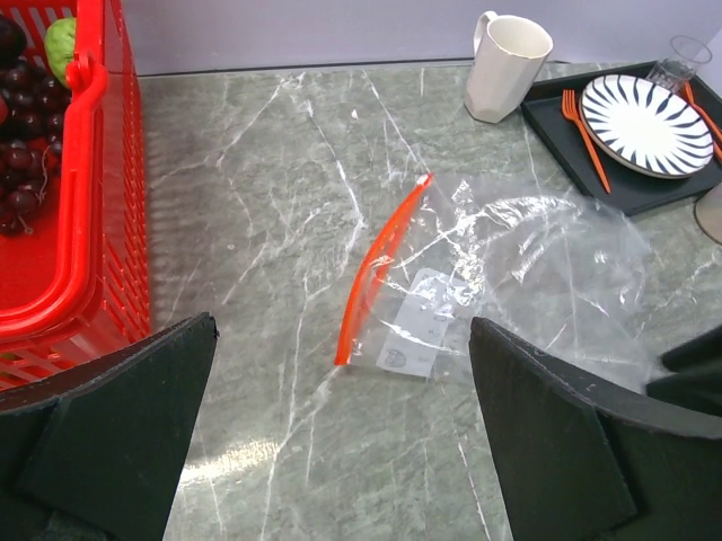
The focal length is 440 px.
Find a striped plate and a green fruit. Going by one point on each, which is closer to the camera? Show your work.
Striped plate: pixel (643, 124), depth ≈ 64.7 cm
Green fruit: pixel (61, 33), depth ≈ 41.7 cm
Comparison: 41.7 < 64.7
Closer to the camera: green fruit
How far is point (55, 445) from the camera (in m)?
0.072
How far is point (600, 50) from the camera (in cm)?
72.6
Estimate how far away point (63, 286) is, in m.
0.174
